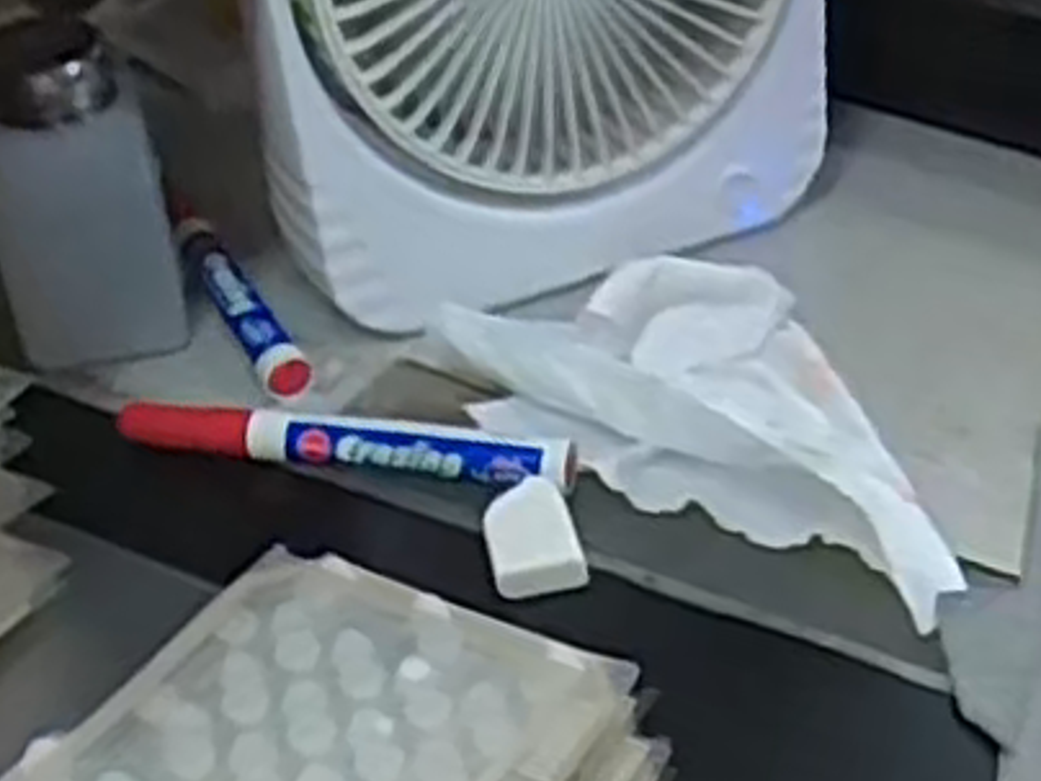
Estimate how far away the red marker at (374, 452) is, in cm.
49.7
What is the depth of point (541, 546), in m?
0.460
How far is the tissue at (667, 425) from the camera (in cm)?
49.6
